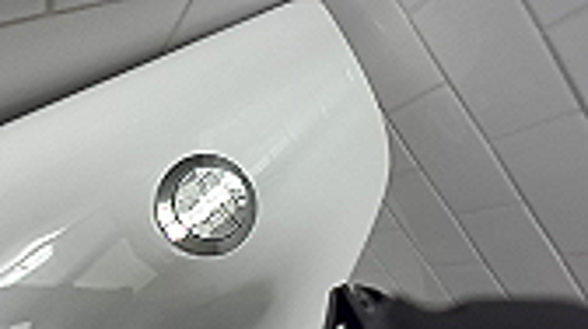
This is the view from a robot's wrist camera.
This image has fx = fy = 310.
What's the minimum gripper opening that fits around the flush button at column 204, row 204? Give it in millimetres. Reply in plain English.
My estimate is 55 millimeters.
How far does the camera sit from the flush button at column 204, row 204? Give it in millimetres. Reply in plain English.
176 millimeters, roughly.
